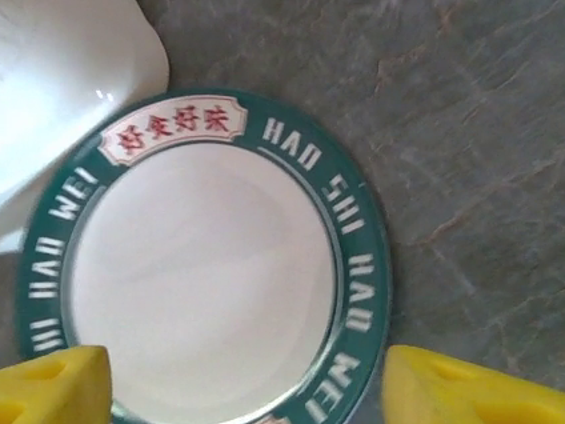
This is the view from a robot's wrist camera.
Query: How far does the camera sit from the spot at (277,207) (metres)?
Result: 0.233
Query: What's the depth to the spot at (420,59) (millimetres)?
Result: 210
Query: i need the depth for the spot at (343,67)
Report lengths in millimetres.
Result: 228
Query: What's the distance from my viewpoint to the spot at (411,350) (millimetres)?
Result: 91
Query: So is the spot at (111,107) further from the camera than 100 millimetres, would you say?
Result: Yes.
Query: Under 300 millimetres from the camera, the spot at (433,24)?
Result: Yes.
